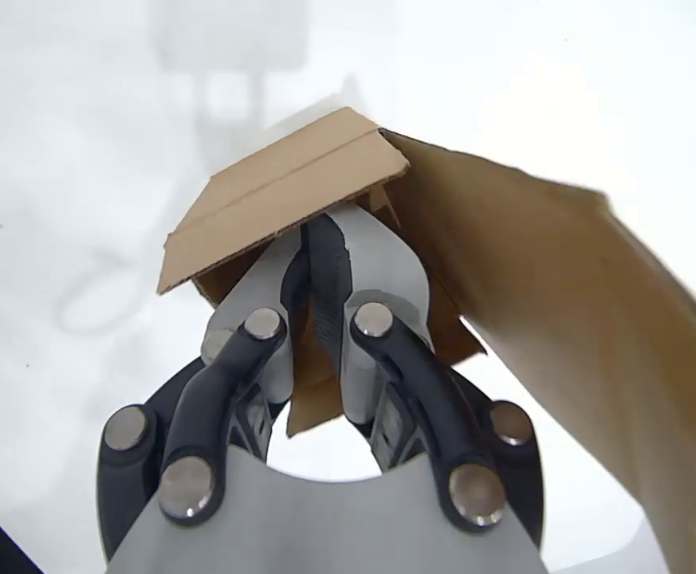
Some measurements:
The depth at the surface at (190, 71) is 17 cm.
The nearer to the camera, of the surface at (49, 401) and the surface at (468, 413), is the surface at (468, 413).
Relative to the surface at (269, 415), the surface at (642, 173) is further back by 13 cm.
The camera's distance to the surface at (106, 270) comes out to 22 cm.
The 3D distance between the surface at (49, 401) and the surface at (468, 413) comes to 29 cm.
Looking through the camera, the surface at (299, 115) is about 19 cm away.
